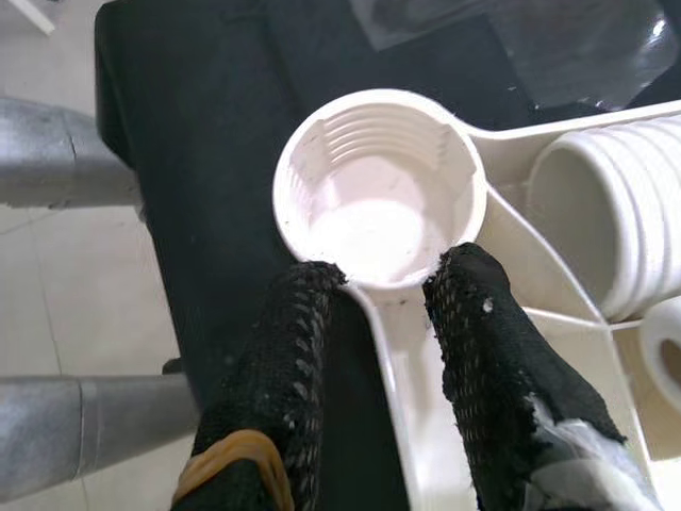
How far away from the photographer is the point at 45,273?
886 millimetres

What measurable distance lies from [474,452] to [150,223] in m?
0.16

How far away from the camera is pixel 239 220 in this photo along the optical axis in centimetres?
18.1

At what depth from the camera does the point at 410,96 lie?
0.484ft

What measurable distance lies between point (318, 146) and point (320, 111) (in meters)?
0.01

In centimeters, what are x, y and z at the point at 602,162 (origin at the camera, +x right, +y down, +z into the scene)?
(7.8, -2.6, 12.5)

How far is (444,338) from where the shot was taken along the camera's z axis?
83 millimetres

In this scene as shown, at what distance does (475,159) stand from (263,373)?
0.10 m

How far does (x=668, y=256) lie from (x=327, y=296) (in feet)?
0.32

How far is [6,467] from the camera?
13.50 inches

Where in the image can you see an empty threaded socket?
[372,202]

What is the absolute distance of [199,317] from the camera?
0.571ft

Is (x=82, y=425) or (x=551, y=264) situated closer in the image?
(x=551, y=264)

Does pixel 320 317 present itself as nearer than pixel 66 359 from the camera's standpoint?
Yes

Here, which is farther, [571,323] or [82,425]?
[82,425]

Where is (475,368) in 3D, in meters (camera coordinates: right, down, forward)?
(0.021, 0.019, 0.067)

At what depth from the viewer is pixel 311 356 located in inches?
2.63

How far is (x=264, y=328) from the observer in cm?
7.2
